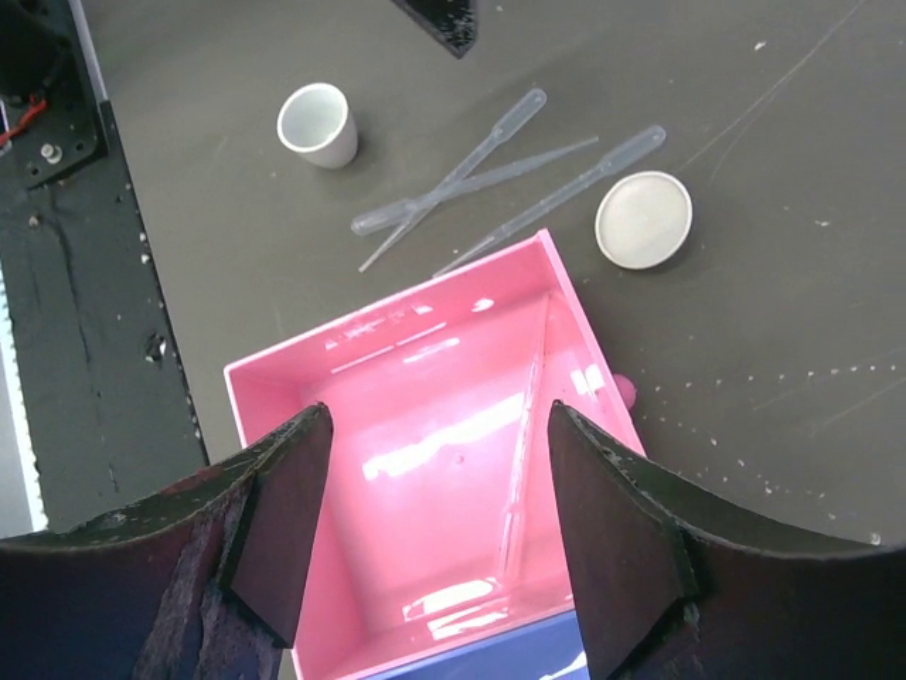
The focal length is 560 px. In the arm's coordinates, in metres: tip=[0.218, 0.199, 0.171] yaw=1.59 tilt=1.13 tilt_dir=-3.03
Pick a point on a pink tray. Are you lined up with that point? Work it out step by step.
Pink tray: pixel (439, 553)
Spot straight below the gripper: (501, 452)
Offset right in the image ≈ -0.034 m
Offset up in the image ≈ -0.053 m
Image right, in the arm's axes = (cos(yaw), sin(yaw)) = (cos(1.59), sin(1.59)) = (-0.019, 1.000)
Image up, in the arm's axes = (-sin(yaw), cos(yaw)) = (-1.000, -0.019)
Move = offset right × image right + offset up × image up = -0.034 × (-0.019, 1.000) + (-0.053) × (-1.000, -0.019) = (0.054, -0.033) m
Goal = tip + move = (0.218, 0.199) + (0.054, -0.033) = (0.272, 0.166) m
Length of the move = √(0.054² + (-0.033)²) = 0.063 m
Lined up (within 0.02 m)? 0.063 ≥ 0.02, so no
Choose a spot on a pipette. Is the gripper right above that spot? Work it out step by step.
Pipette: pixel (630, 152)
Spot straight below the gripper: (501, 452)
Offset right in the image ≈ 0.079 m
Offset up in the image ≈ 0.170 m
Image right, in the arm's axes = (cos(yaw), sin(yaw)) = (cos(1.59), sin(1.59)) = (-0.019, 1.000)
Image up, in the arm's axes = (-sin(yaw), cos(yaw)) = (-1.000, -0.019)
Move = offset right × image right + offset up × image up = 0.079 × (-0.019, 1.000) + 0.170 × (-1.000, -0.019) = (-0.172, 0.076) m
Goal = tip + move = (0.218, 0.199) + (-0.172, 0.076) = (0.046, 0.275) m
Length of the move = √((-0.172)² + 0.076²) = 0.188 m
Lined up (within 0.02 m)? 0.188 ≥ 0.02, so no
